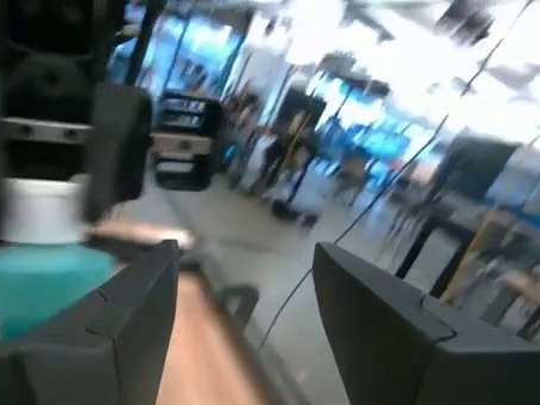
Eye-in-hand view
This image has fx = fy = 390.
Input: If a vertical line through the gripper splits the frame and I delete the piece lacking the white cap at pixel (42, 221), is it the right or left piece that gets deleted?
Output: right
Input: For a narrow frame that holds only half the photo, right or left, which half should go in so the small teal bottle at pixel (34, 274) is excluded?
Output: right
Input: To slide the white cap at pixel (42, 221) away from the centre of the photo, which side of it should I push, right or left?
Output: right
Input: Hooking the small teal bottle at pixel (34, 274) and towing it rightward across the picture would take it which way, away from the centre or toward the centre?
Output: toward the centre
